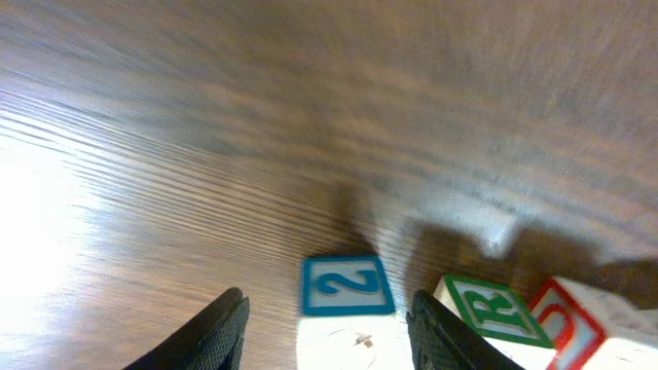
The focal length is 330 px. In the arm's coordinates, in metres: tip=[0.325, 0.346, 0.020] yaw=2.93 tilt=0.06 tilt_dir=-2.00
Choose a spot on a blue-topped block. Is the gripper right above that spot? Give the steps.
Blue-topped block: at (345, 289)
Going straight down, the gripper lands at: (325, 279)
Error right in the image ≈ 0.007 m
Error up in the image ≈ -0.004 m
Image right, in the arm's axes = (cos(yaw), sin(yaw)) = (cos(2.93), sin(2.93)) = (-0.978, 0.210)
Image up, in the arm's axes = (-sin(yaw), cos(yaw)) = (-0.210, -0.978)
Move = error right × image right + error up × image up = 0.007 × (-0.978, 0.210) + (-0.004) × (-0.210, -0.978) = (-0.006, 0.005) m
Target = tip + move = (0.325, 0.346) + (-0.006, 0.005) = (0.319, 0.351) m
Length of the move = √((-0.006)² + 0.005²) = 0.008 m
Lined up (within 0.02 m)? 0.008 < 0.02, so yes
